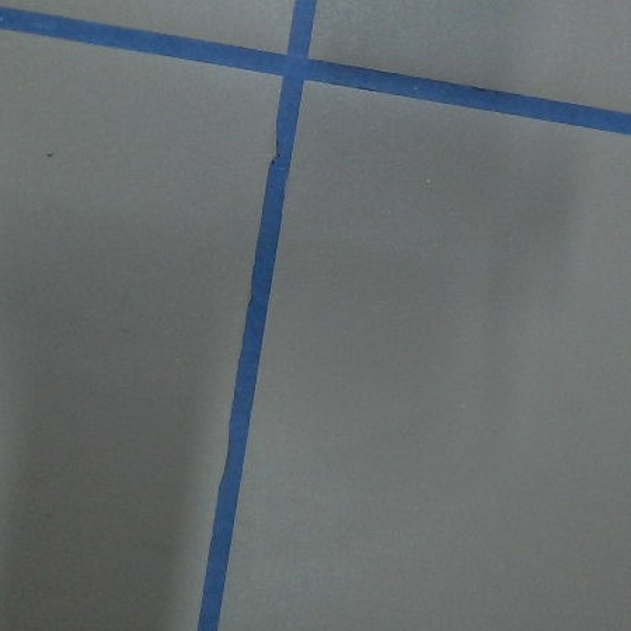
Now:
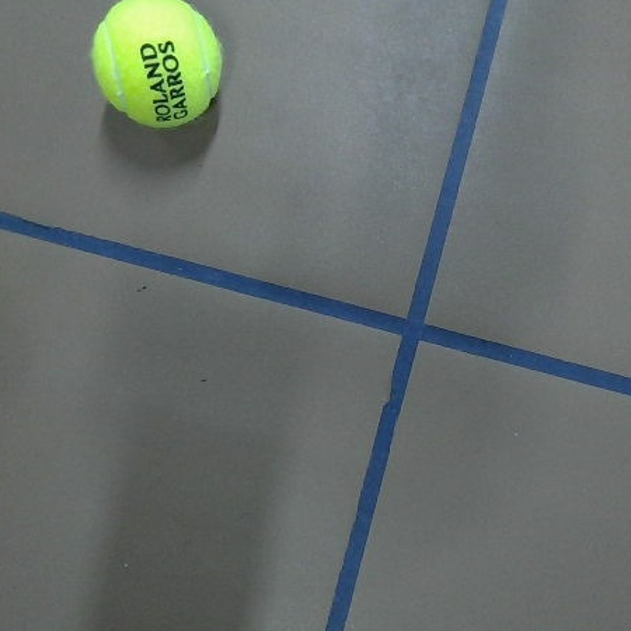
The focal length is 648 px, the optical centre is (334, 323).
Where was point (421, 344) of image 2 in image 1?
[307, 84]
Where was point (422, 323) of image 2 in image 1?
[306, 58]
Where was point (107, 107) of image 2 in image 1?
out of view
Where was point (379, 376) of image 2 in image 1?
[260, 128]
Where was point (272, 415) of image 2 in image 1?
[139, 188]
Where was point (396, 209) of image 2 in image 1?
out of view
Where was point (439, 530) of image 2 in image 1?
[348, 301]
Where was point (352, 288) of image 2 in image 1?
[216, 22]
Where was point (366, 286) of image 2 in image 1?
[233, 19]
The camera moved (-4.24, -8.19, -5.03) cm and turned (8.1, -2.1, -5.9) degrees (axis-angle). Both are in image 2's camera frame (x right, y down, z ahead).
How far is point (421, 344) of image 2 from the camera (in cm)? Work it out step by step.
Same point in image 1: (307, 84)
Lens distortion: small
Without the rotation = (307, 84) rotated by (-8.1, 2.1, 5.9) degrees = (350, 183)
Parallax in y = 183 − 344 = -161 px
Pixels from centre = 183 − 323 = -140 px
Depth = (focal length × move down − pixels from centre × move ahead) ÷ parallax = (648 × (-8.19) − (-140) × (-5.03)) ÷ (-161) = (-5307.12 − 704.2) ÷ (-161) = -6011.32 ÷ (-161) = 37.3 cm
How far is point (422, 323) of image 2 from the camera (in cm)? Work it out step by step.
Same point in image 1: (306, 58)
Lens distortion: small
Without the rotation = (306, 58) rotated by (-8.1, 2.1, 5.9) degrees = (352, 159)
Parallax in y = 159 − 323 = -164 px
Pixels from centre = 159 − 323 = -164 px
Depth = (focal length × move down − pixels from centre × move ahead) ÷ parallax = (648 × (-8.19) − (-164) × (-5.03)) ÷ (-164) = (-5307.12 − 824.92) ÷ (-164) = -6132.04 ÷ (-164) = 37.4 cm
